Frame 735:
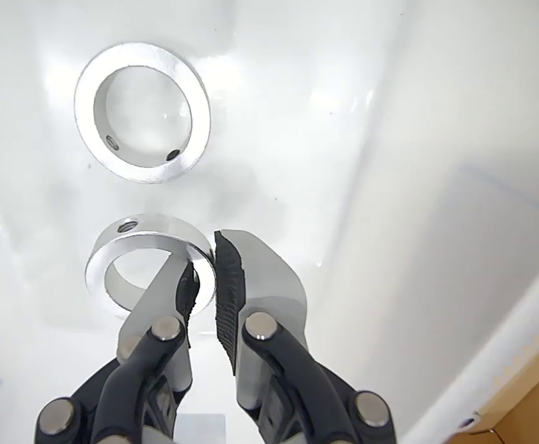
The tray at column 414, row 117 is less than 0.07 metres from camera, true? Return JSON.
{"result": false}

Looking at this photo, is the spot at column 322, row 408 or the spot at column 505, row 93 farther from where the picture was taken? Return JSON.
{"result": "spot at column 505, row 93"}

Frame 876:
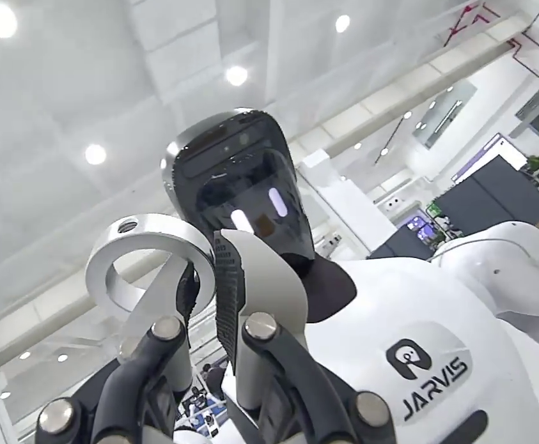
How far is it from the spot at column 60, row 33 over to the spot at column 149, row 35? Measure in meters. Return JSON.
{"result_m": 0.715}

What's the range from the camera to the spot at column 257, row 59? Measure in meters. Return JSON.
{"result_m": 3.611}

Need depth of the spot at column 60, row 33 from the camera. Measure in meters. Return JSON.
{"result_m": 2.293}

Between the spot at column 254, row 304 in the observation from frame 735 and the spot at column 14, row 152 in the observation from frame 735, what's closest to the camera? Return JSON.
{"result": "spot at column 254, row 304 in the observation from frame 735"}

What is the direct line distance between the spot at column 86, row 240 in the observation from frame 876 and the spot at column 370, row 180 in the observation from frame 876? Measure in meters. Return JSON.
{"result_m": 5.329}

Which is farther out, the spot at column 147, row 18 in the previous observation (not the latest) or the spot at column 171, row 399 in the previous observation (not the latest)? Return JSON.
{"result": "spot at column 147, row 18 in the previous observation (not the latest)"}

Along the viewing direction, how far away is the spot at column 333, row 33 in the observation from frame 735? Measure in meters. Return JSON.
{"result_m": 0.126}

